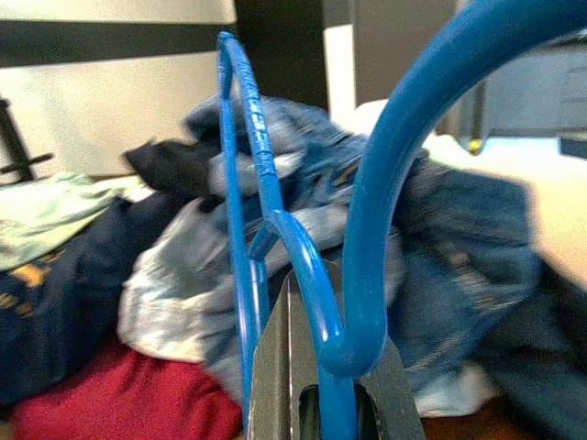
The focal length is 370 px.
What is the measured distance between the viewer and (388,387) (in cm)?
6.9

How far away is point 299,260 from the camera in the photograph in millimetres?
79

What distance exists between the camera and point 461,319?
0.234 meters

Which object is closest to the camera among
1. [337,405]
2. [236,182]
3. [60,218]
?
[337,405]

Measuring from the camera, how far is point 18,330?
0.279 meters

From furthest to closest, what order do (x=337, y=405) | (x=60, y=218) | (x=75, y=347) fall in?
(x=60, y=218)
(x=75, y=347)
(x=337, y=405)

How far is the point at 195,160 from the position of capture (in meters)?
0.335

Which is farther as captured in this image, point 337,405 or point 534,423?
point 534,423

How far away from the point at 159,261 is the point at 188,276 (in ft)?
0.087

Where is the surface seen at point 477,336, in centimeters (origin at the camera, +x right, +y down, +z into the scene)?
(11.9, 7.9, 24.0)

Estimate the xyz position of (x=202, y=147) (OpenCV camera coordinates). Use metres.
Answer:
(-0.084, -0.062, 0.343)

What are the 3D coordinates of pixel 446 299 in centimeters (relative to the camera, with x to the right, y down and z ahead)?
(9.7, 5.4, 23.7)

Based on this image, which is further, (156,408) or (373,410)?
(156,408)

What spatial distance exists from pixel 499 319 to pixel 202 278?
0.214 metres

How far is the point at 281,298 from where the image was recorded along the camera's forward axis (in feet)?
0.281

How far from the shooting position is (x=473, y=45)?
0.047 metres

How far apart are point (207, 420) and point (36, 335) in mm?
148

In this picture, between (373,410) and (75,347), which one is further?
(75,347)

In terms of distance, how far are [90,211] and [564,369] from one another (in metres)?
0.507

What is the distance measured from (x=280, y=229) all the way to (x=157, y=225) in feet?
0.904

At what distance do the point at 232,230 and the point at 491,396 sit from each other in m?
0.207

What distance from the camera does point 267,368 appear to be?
7.2 cm

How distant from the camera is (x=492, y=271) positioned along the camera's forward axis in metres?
0.246
